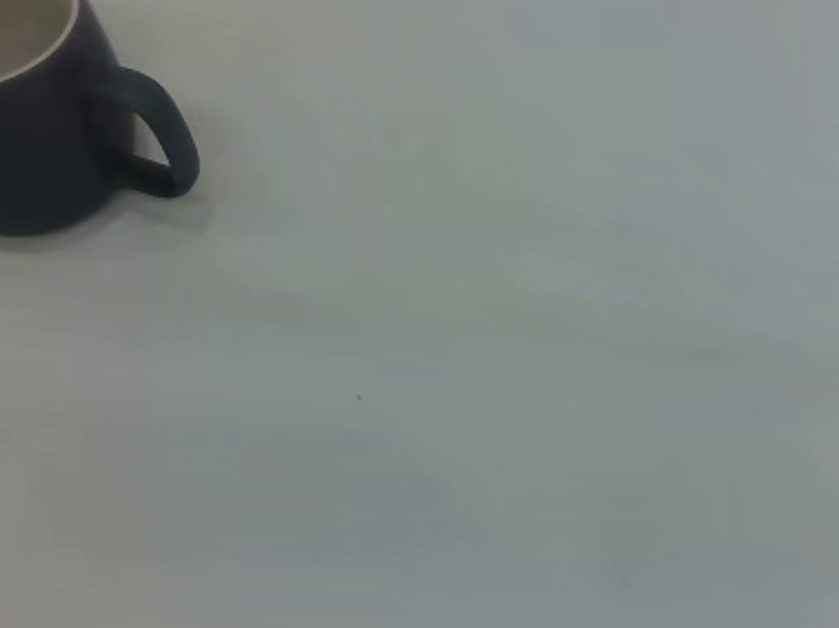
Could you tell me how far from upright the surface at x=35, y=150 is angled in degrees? 2
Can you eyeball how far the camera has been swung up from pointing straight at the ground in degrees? 32
